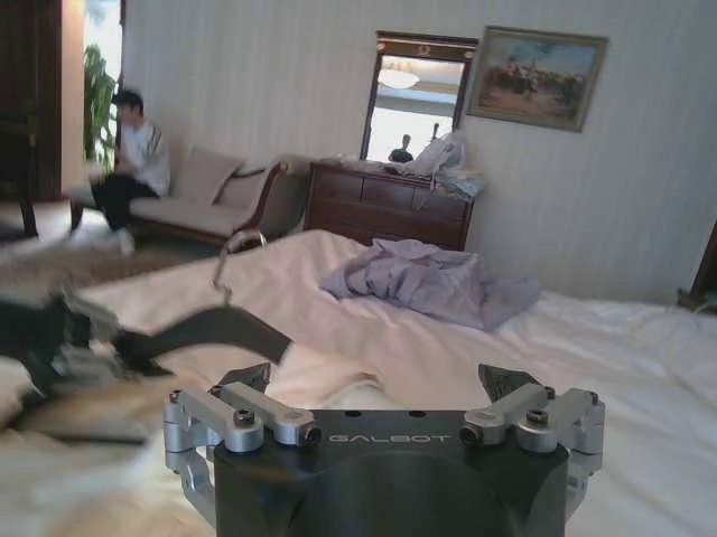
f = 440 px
The estimated depth of point x=269, y=65 from the camera is 354 cm.
Of point x=118, y=332 and the dresser at x=387, y=203, the shallower in depth is point x=118, y=332.
Subtracting the depth of point x=518, y=166 from that of point x=161, y=91 gives 68 cm.
Between point x=529, y=64 and point x=94, y=239, the distance is 349 cm.
In this image, the depth of point x=529, y=64 is roughly 302 cm.
